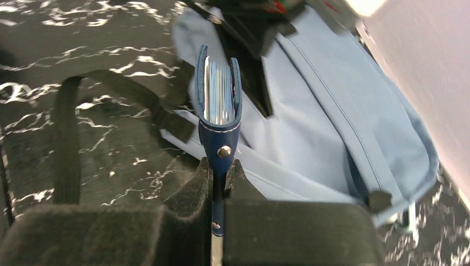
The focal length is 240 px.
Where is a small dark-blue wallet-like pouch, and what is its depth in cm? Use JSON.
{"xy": [218, 135], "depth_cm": 10.4}
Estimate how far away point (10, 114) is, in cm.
28.0
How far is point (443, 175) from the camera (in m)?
0.51
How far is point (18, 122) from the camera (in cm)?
28.0
